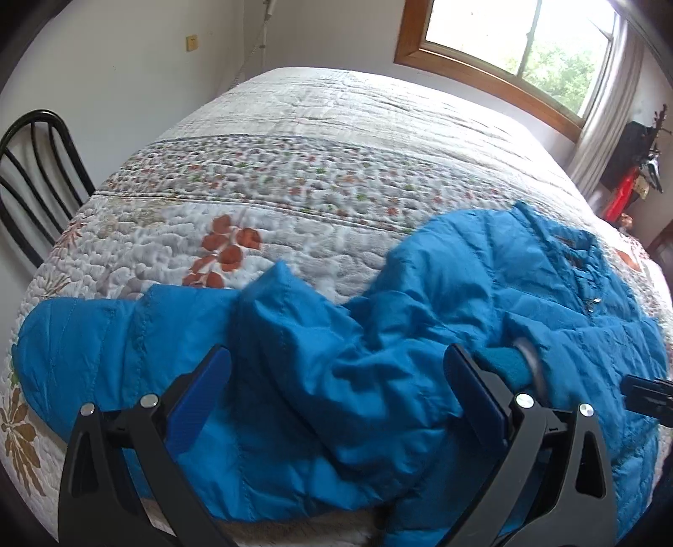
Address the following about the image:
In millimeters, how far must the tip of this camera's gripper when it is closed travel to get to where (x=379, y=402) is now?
37

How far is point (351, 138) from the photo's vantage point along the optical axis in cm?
35.1

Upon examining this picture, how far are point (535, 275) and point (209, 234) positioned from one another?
31.6 cm

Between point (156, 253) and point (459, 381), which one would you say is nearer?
point (459, 381)

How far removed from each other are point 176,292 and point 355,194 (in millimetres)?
197

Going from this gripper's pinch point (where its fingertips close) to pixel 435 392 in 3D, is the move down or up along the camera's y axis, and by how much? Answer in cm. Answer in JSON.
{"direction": "down", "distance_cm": 2.4}

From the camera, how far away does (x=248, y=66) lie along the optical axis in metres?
1.151

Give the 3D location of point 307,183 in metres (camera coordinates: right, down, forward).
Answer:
(-0.033, -0.101, 0.268)

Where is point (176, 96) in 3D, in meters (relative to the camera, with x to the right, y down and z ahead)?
(-0.785, -0.878, 0.841)

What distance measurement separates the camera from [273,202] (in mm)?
248

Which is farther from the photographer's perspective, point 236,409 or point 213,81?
point 213,81

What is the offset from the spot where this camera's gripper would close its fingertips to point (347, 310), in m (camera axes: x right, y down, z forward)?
(0.006, -0.013, 0.037)

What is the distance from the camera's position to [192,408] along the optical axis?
0.072 meters

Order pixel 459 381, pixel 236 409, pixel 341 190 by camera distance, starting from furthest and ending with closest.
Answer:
pixel 341 190 → pixel 236 409 → pixel 459 381

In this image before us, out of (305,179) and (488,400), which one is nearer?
(488,400)

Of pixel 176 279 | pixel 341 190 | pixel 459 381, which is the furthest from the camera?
pixel 341 190

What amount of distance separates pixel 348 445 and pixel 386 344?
0.058 meters

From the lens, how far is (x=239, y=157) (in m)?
0.298

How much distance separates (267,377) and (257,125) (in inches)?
15.62

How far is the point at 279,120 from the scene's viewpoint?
0.378m

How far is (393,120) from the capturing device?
42.0 cm

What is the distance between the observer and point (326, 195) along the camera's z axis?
0.260 m

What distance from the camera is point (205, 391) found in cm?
8.3

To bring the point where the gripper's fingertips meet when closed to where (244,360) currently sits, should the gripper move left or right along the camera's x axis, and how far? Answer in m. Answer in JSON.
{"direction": "left", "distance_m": 0.055}

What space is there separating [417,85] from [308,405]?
0.952m

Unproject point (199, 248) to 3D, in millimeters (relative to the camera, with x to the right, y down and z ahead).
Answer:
(-124, -25, 208)

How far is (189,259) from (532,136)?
1.060m
